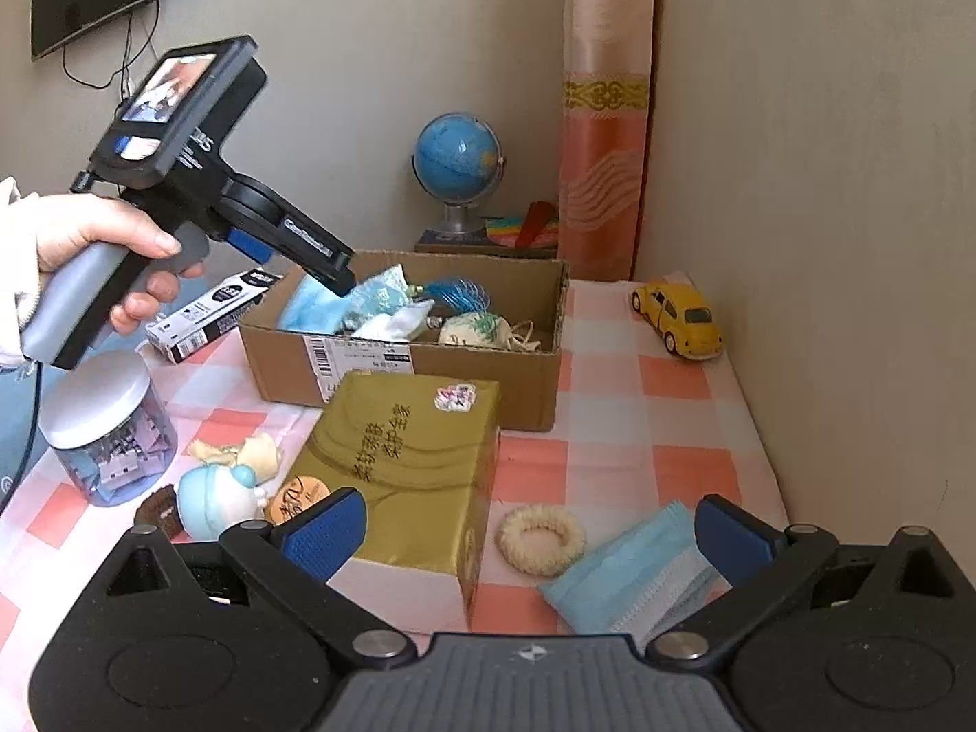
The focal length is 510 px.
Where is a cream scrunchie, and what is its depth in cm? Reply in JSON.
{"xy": [551, 518], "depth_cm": 27.0}
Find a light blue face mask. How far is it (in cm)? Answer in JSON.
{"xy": [639, 583], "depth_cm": 21.5}
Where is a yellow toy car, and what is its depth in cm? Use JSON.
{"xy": [678, 311], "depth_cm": 42.3}
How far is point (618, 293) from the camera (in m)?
0.522
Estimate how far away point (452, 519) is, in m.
0.208
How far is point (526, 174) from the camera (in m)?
1.238
